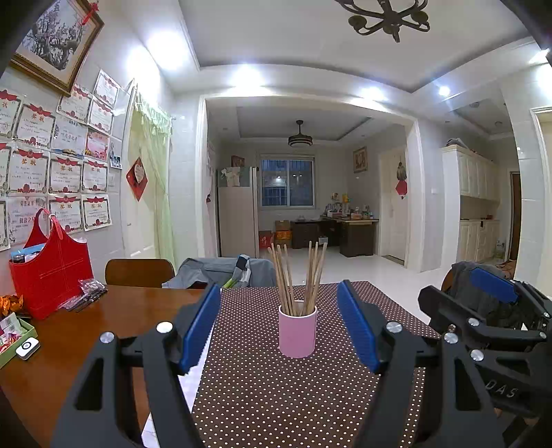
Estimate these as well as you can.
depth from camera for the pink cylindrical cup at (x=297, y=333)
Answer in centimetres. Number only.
37.5

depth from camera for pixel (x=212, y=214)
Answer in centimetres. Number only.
320.2

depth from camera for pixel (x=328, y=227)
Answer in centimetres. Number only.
462.9

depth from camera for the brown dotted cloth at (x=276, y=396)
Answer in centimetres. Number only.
27.3

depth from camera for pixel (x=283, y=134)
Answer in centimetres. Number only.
423.2

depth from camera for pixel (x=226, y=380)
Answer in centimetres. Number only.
30.8

